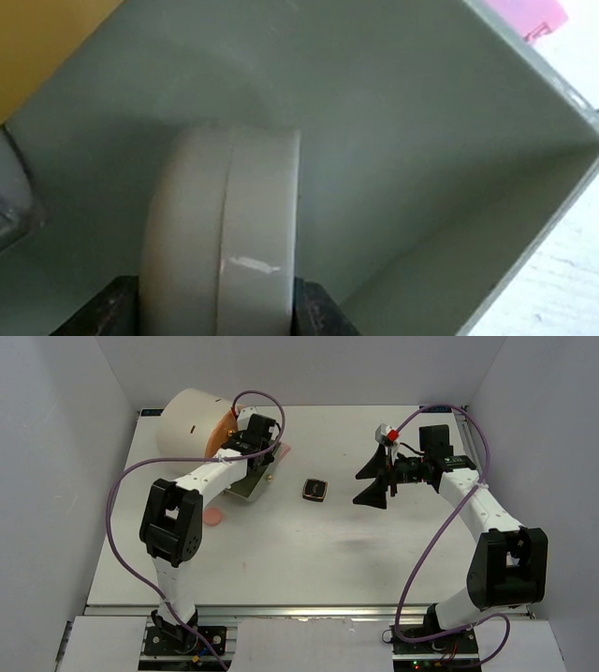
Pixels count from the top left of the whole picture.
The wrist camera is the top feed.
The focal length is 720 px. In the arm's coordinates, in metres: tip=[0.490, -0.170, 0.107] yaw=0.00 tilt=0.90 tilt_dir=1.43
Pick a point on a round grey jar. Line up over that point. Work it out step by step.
Round grey jar: at (223, 265)
Going straight down, the gripper lands at: (218, 295)
Offset right in the picture ≈ -0.002 m
Offset up in the picture ≈ 0.007 m
Picture right, in the arm's axes = (cos(yaw), sin(yaw)) = (cos(0.00), sin(0.00)) = (1.000, 0.000)
Picture up, in the arm's axes = (-sin(yaw), cos(yaw)) = (0.000, 1.000)
Move = offset right × picture right + offset up × picture up = -0.002 × (1.000, 0.000) + 0.007 × (0.000, 1.000) = (-0.002, 0.007) m
Target = tip + move = (0.490, -0.170) + (-0.002, 0.007) = (0.488, -0.163) m
Length of the move = √((-0.002)² + 0.007²) = 0.007 m
Already lined up (within 0.02 m)? 0.007 < 0.02, so yes
